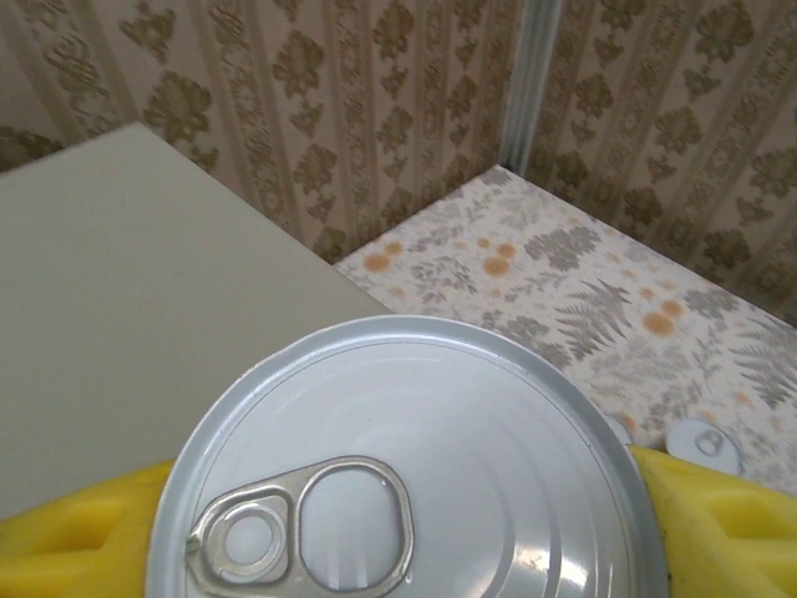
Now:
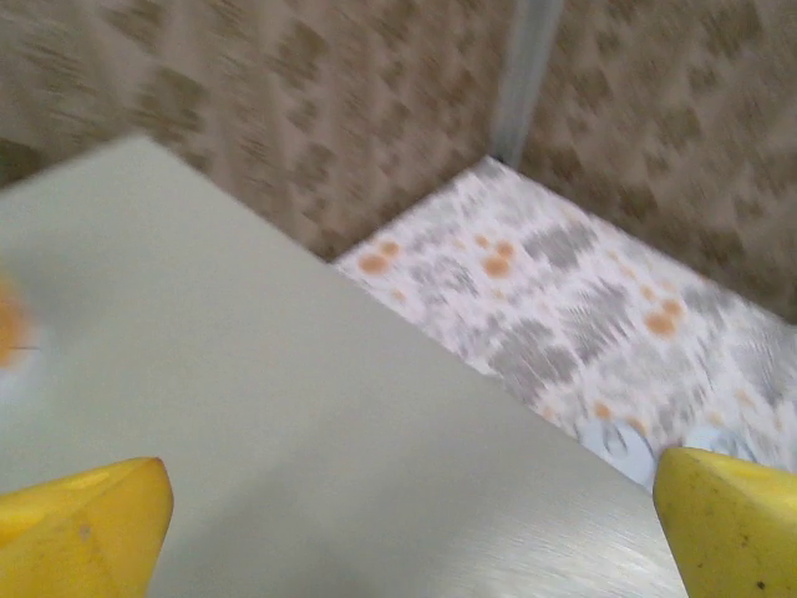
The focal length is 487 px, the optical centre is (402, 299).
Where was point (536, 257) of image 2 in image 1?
[536, 258]
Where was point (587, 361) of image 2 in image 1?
[580, 358]
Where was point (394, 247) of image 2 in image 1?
[398, 247]
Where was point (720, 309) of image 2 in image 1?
[723, 312]
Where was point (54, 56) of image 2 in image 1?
[74, 62]
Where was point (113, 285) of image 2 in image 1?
[94, 241]
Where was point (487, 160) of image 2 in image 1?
[496, 167]
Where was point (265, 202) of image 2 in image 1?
[270, 199]
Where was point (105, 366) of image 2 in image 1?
[77, 302]
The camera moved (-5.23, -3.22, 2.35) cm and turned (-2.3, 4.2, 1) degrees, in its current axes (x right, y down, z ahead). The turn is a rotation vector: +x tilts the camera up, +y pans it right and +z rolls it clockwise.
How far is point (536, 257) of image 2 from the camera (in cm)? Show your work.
In image 1: (536, 258)
Lens distortion: small
With the camera's turn undone = (536, 258) rotated by (2.3, -4.2, -1) degrees = (498, 237)
Parallax in x = 498 - 536 = -38 px
Pixels from centre = 498 - 402 = 96 px
Depth = (focal length * move right - pixels from centre * move ahead) / parallax = (487 * (-5.23) - 96 * 2.35) / (-38) = (-2547.01 - 225.6) / (-38) = -2772.61 / (-38) = 73.0 cm
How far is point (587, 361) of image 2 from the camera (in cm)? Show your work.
In image 1: (580, 358)
Lens distortion: small
With the camera's turn undone = (580, 358) rotated by (2.3, -4.2, -1) degrees = (541, 334)
Parallax in x = 541 - 587 = -46 px
Pixels from centre = 541 - 402 = 139 px
Depth = (focal length * move right - pixels from centre * move ahead) / parallax = (487 * (-5.23) - 139 * 2.35) / (-46) = (-2547.01 - 326.65) / (-46) = -2873.66 / (-46) = 62.5 cm
